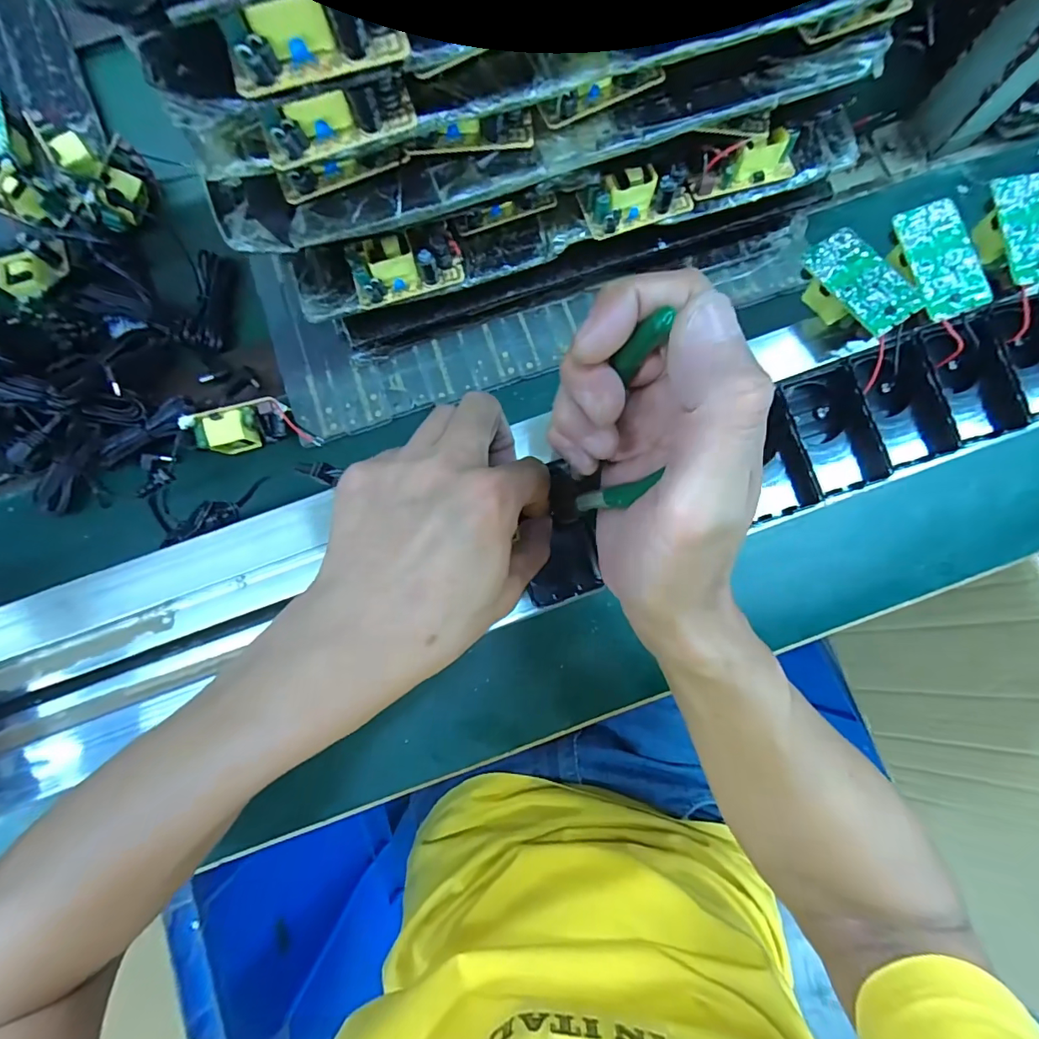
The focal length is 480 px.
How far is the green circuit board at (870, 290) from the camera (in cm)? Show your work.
Edges: (820, 241), (905, 321)
Real size ≈ 6.8 cm
Size in pixels = √((905 - 820)² + (321 - 241)²) = 117 px
Depth = focal length · real size / size in pixels = 480 · 6.8 / 117 = 27.9 cm
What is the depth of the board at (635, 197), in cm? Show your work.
Edges: (581, 214), (685, 180)
Real size ≈ 6.5 cm
Size in pixels = √((685 - 581)² + (214 - 180)²) = 109 px
Depth = focal length · real size / size in pixels = 480 · 6.5 / 109 = 28.6 cm
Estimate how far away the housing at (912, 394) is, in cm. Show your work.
Edges: (888, 343), (934, 457)
Real size ≈ 7.3 cm
Size in pixels = √((934 - 888)² + (457 - 343)²) = 123 px
Depth = focal length · real size / size in pixels = 480 · 7.3 / 123 = 28.5 cm
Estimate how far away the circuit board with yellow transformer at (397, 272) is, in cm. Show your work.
Edges: (352, 279), (462, 252)
Real size ≈ 6.6 cm
Size in pixels = √((462 - 352)² + (279 - 252)²) = 113 px
Depth = focal length · real size / size in pixels = 480 · 6.6 / 113 = 28.0 cm
